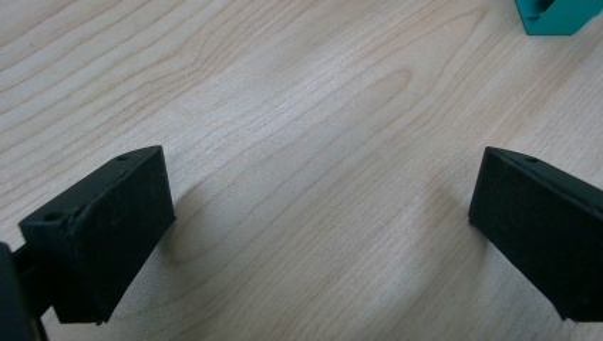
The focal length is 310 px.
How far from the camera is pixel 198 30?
0.12m

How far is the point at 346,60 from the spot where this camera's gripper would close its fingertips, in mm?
41

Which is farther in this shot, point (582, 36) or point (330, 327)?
point (582, 36)

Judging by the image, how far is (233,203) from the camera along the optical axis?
9.6 centimetres

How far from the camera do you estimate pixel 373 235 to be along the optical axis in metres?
0.09

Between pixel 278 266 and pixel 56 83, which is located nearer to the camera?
pixel 278 266

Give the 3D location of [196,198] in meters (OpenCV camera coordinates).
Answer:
(-0.033, 0.009, 0.097)

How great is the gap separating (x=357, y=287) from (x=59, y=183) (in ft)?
0.32

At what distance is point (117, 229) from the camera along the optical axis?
0.191ft

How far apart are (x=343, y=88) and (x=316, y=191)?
0.04 meters

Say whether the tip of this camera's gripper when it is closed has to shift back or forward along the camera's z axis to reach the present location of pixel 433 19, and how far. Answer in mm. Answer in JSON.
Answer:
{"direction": "forward", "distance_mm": 18}

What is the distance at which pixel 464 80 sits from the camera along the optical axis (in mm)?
115

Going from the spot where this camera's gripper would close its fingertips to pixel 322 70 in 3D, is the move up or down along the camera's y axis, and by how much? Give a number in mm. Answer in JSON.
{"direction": "up", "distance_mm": 33}

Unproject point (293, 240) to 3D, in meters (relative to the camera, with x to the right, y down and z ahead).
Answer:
(-0.002, 0.021, 0.092)

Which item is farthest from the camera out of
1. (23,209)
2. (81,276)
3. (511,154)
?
(23,209)

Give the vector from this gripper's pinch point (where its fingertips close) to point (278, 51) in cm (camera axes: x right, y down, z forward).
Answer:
(-1.4, -4.1, 1.1)

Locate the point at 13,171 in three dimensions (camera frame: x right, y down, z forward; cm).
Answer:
(-9.3, 0.0, 9.9)

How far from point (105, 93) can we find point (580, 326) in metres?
0.16

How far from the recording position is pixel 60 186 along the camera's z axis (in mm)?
98

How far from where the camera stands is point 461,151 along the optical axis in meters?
0.10

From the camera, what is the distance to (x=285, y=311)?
0.09 meters

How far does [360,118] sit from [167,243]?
74mm

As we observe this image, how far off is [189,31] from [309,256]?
9.8 cm

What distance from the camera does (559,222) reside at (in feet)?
0.20

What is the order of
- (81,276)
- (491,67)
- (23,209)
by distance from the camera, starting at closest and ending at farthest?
(81,276) < (23,209) < (491,67)

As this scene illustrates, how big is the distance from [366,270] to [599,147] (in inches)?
3.63

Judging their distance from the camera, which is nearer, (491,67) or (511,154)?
(511,154)
